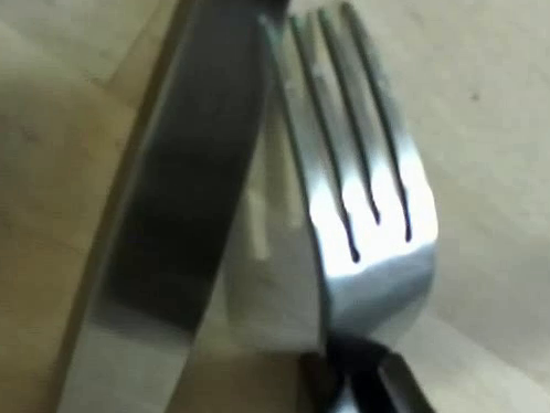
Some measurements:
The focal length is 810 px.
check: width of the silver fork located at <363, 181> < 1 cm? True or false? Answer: False
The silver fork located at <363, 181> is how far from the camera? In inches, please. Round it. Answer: The camera is 6 in from the silver fork located at <363, 181>.
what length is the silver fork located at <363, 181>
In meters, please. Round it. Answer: Roughly 0.06 m at its longest.
